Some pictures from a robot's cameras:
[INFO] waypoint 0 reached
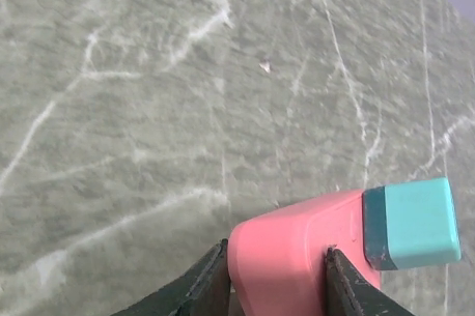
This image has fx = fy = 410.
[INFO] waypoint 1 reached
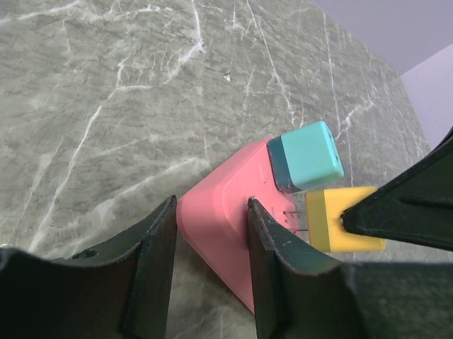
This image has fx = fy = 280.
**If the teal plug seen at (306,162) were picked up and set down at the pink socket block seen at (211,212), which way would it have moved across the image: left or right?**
left

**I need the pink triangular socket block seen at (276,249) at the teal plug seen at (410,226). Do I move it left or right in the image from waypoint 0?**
right

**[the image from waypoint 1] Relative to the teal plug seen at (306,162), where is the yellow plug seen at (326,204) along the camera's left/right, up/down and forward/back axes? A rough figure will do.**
right: 1 cm, then down: 3 cm, then back: 1 cm

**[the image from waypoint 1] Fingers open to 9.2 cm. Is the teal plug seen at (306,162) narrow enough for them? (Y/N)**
Y

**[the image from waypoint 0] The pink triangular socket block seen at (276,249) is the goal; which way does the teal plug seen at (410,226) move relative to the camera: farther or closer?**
closer

